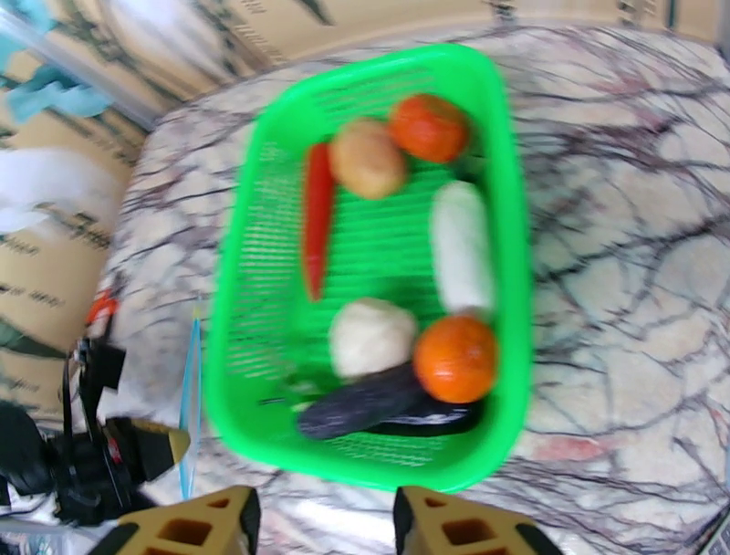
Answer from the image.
- camera range to pixel [172, 406] (meters): 0.470
- sensor-to-pixel [499, 116] distance (meters): 0.253
- eggplant (x, y): [365, 406]
